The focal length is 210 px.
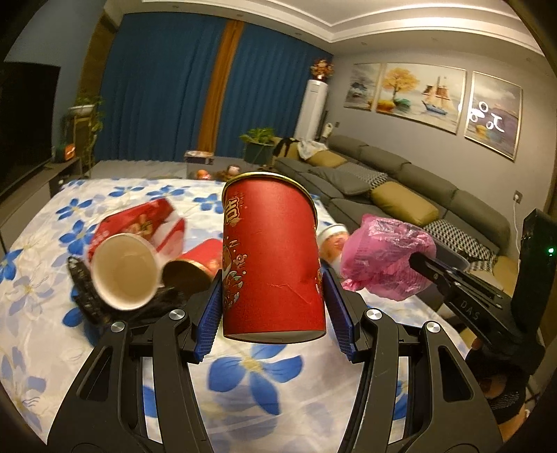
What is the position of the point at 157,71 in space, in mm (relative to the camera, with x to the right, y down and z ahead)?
(-1693, -2144, 2105)

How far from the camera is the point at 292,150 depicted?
110.83 inches

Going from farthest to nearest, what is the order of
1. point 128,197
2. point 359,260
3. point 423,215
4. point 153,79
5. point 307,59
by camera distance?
point 307,59, point 153,79, point 423,215, point 128,197, point 359,260

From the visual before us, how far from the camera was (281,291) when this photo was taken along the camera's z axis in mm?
87

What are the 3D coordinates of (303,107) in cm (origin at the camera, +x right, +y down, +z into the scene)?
(44.8, -188.5, 312.0)

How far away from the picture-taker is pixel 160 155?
9.067 ft

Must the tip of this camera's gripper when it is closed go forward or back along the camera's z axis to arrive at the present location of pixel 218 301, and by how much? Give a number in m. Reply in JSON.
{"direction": "back", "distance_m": 0.035}

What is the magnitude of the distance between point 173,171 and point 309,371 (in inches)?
111.62

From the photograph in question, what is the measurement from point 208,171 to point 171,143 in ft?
6.294

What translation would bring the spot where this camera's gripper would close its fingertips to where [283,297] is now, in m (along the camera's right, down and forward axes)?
(0.003, -0.003, -0.045)

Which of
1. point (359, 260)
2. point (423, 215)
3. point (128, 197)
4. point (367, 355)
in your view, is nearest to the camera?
point (367, 355)

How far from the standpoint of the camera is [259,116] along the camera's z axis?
310.1cm

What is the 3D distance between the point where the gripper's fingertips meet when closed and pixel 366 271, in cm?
11.6

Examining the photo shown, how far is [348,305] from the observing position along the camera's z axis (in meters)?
0.084

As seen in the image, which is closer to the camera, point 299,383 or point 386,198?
point 299,383

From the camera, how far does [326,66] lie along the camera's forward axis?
109.29 inches

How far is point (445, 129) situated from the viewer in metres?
1.500

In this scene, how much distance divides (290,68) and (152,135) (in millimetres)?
2417

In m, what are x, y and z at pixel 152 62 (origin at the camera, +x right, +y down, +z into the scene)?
(-1.767, -2.277, 1.985)

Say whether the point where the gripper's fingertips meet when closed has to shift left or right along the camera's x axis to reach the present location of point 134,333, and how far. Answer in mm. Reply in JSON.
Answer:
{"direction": "left", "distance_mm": 58}

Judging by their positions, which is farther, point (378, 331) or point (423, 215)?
point (423, 215)

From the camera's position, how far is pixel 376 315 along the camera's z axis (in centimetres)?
7.3

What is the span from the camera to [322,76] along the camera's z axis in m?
2.847

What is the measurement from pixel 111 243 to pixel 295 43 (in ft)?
12.794

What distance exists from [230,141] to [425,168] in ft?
9.043

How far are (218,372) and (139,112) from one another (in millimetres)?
3352

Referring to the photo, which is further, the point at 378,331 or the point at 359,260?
the point at 359,260
